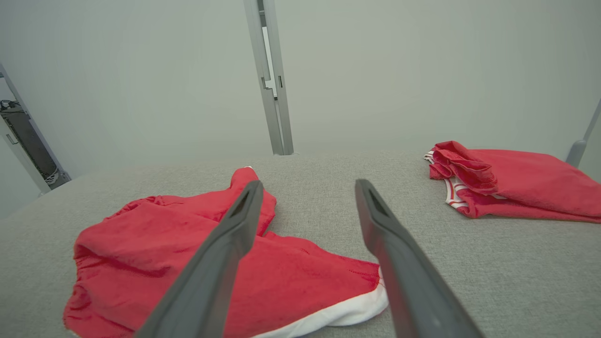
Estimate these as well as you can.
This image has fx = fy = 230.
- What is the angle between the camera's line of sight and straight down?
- 61°
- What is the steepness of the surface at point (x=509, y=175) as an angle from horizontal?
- 5°
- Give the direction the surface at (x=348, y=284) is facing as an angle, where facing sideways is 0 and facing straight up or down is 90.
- 59°
